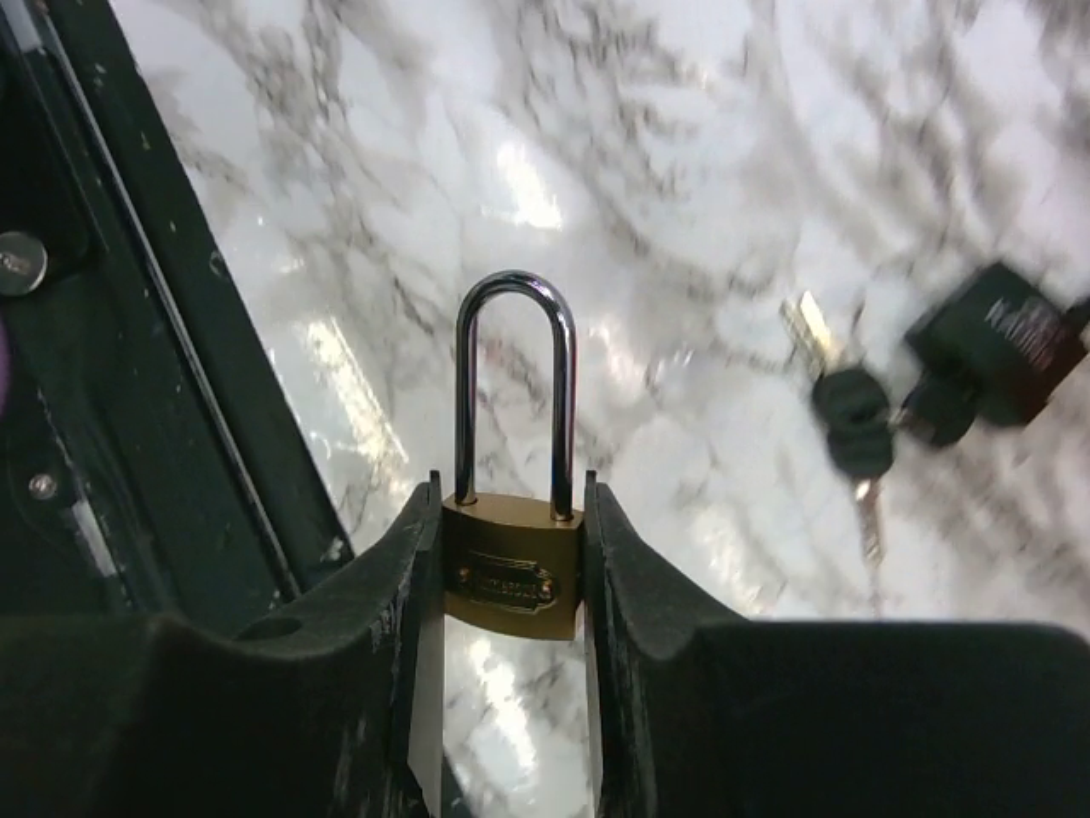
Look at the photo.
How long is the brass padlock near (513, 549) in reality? 71 millimeters.
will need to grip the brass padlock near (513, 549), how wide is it 24 millimeters.
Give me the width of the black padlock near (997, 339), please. 54 millimeters.
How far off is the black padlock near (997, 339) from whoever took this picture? 259 millimeters.
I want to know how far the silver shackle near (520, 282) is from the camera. 120 millimeters.
